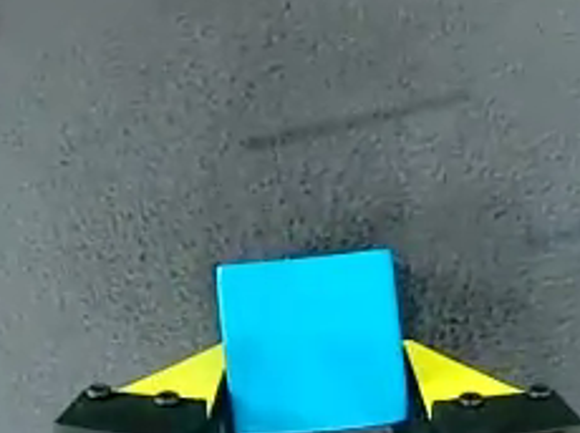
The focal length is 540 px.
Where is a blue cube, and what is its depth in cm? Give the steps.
Pixel: (308, 326)
Edges: (223, 354), (402, 336)
Apparent size = √((402 − 223)² + (354 − 336)²) = 180 px
Real size ≈ 3.0 cm
Depth = focal length × real size ÷ apparent size = 540 × 3.0 ÷ 180 = 9.0 cm
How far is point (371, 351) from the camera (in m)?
0.09
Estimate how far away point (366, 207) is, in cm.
11.6
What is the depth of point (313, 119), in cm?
12.1
